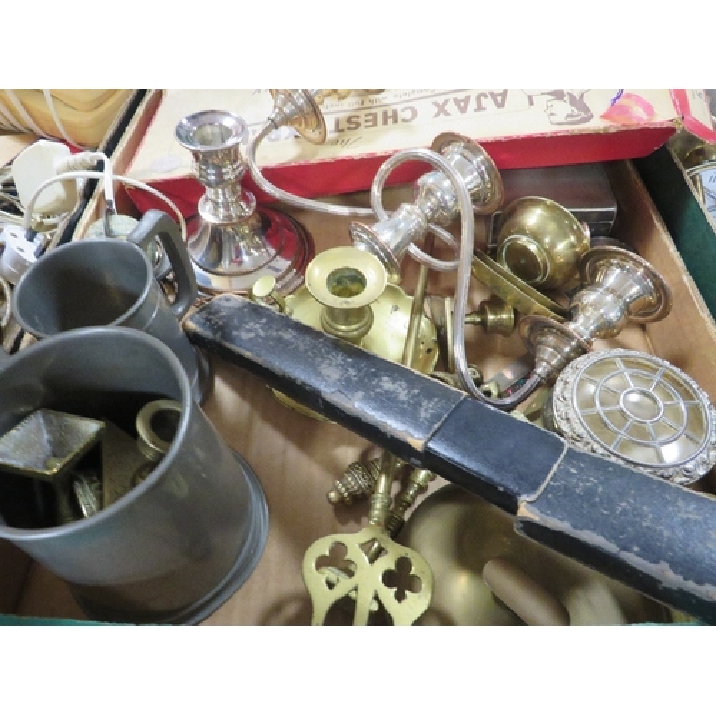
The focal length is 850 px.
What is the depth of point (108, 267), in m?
0.521
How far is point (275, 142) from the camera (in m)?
0.661
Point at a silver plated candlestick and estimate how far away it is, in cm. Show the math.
Location: (236, 215)
Endpoints: (195, 113), (281, 292)
Size in the image = sqrt((281 - 195)**2 + (292 - 113)**2) = 199 px
Physical size ~ 14.9 cm
Distance from the camera = focal length * physical size / size in the image = 850 * 14.9 / 199 = 63.6 cm
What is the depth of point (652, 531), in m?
0.444
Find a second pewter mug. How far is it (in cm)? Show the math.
Location: (115, 291)
Endpoints: (23, 275), (191, 305)
Size in the image = sqrt((191 - 23)**2 + (305 - 275)**2) = 171 px
Physical size ~ 10.5 cm
Distance from the camera = focal length * physical size / size in the image = 850 * 10.5 / 171 = 52.2 cm
